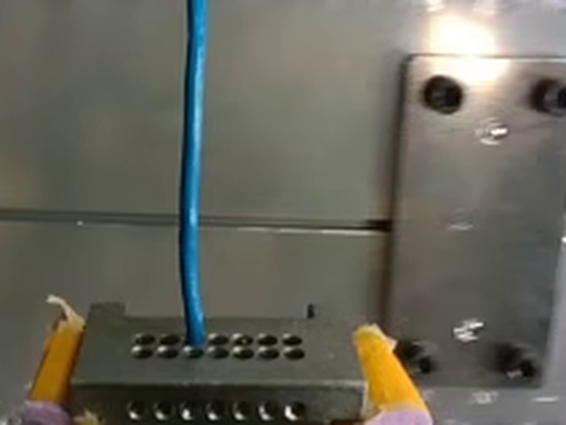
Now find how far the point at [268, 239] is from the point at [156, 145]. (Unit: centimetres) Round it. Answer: approx. 4 cm
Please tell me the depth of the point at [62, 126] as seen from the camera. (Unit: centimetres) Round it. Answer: approx. 22 cm
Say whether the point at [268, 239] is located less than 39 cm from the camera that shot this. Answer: yes
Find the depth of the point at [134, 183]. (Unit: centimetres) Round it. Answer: approx. 23 cm
